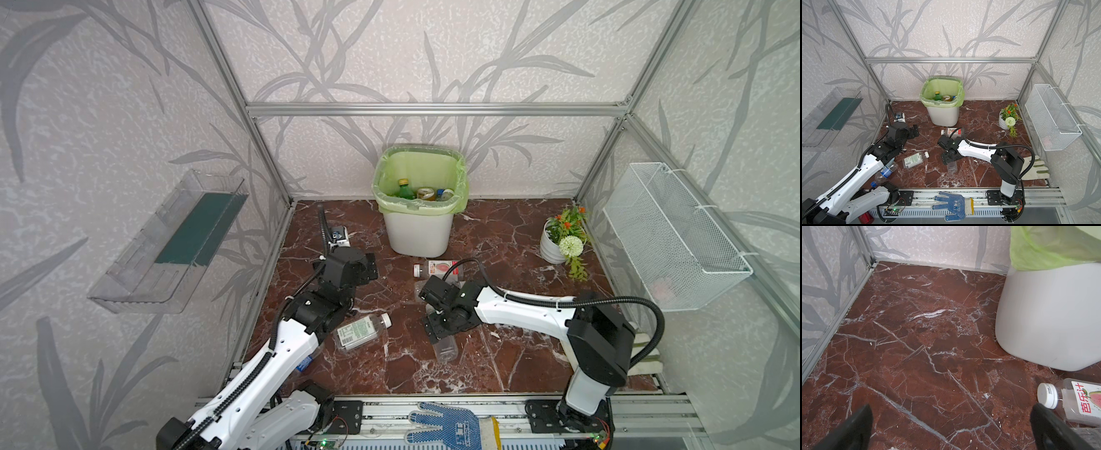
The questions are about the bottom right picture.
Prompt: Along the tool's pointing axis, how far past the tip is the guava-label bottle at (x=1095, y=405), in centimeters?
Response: approximately 11.8 cm

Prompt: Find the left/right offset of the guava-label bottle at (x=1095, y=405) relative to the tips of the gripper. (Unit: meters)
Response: right 0.244 m

